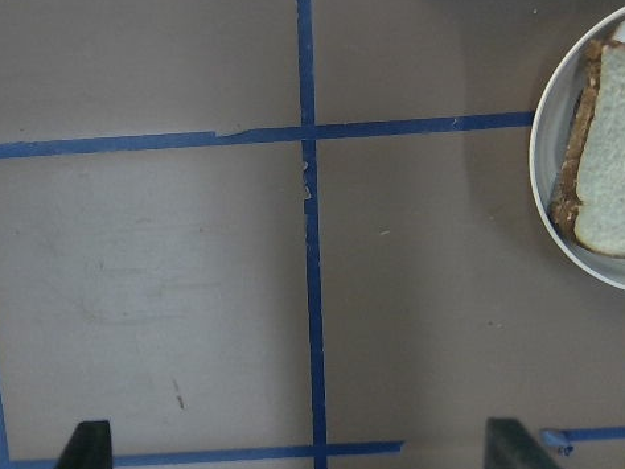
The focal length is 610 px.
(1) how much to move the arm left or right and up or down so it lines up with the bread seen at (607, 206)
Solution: Right: 22.1 cm, up: 3.6 cm
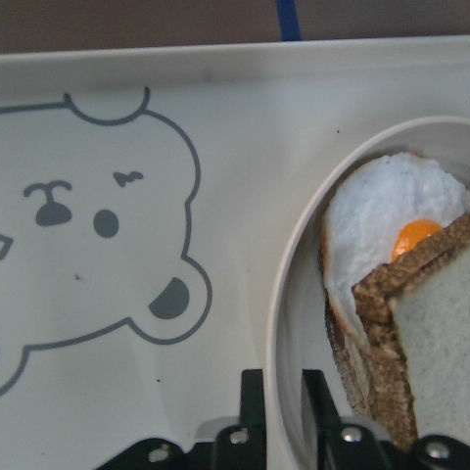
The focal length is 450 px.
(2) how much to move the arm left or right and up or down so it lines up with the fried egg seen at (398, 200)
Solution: Right: 5.1 cm, up: 6.9 cm
